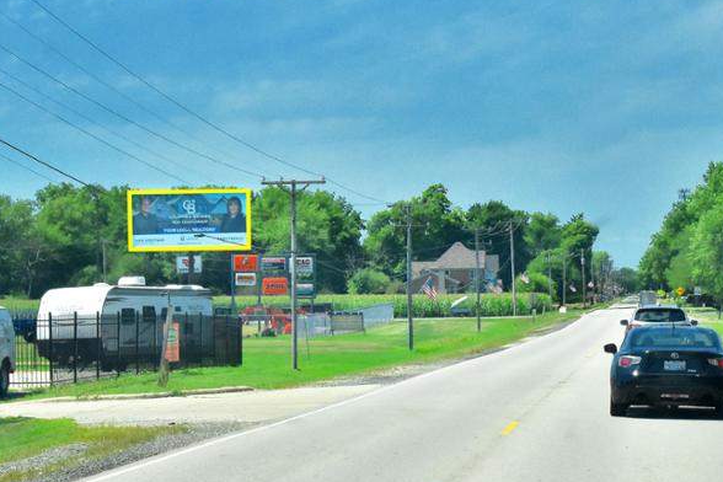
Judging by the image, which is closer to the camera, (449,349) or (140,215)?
(449,349)

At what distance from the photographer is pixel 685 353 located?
19210 millimetres

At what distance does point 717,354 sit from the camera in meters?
19.2

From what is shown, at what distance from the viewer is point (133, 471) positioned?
1495 cm

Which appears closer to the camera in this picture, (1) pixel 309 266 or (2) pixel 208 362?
(2) pixel 208 362

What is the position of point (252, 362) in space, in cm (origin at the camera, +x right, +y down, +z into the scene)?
(-403, 450, 4463)

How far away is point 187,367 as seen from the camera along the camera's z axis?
41.8 metres

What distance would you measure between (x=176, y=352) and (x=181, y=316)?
8471mm

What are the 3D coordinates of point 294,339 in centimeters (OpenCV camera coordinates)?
(-220, 325, 3942)

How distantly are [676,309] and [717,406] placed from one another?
60.7ft

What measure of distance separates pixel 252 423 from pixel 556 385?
32.1 feet

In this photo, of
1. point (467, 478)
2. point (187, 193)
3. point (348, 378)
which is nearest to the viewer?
point (467, 478)

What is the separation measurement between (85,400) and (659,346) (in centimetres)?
1602

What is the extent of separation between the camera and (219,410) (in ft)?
82.5

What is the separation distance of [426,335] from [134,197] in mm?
19402

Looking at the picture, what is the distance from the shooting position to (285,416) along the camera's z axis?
2259cm

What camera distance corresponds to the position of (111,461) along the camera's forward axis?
16.2m

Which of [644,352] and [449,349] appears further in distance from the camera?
[449,349]

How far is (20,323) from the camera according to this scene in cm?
5977

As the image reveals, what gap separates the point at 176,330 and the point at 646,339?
1850 cm

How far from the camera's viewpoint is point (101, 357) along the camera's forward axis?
40.1 meters

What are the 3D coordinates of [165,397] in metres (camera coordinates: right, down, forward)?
(-4.88, 3.91, 30.05)

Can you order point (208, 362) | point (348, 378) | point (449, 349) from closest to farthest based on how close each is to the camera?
point (348, 378) → point (208, 362) → point (449, 349)
